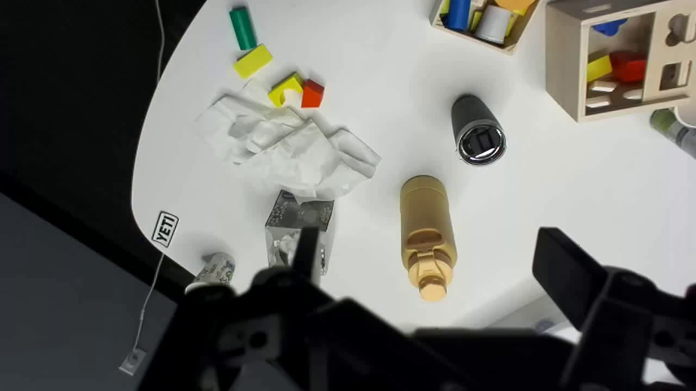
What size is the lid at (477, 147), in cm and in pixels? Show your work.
Physical size ~ 6.7 cm
Edges: (462, 157), (502, 132)
Size in the image = sqrt((502 - 462)**2 + (157 - 132)**2) = 47 px
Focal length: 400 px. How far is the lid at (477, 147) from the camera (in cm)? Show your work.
Depth = focal length * physical size / size in the image = 400 * 6.7 / 47 = 57.0 cm
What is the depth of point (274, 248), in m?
0.723
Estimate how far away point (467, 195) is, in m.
0.804
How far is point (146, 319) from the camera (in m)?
1.782
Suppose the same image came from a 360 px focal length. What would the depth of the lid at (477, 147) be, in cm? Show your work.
Depth = focal length * physical size / size in the image = 360 * 6.7 / 47 = 51.3 cm
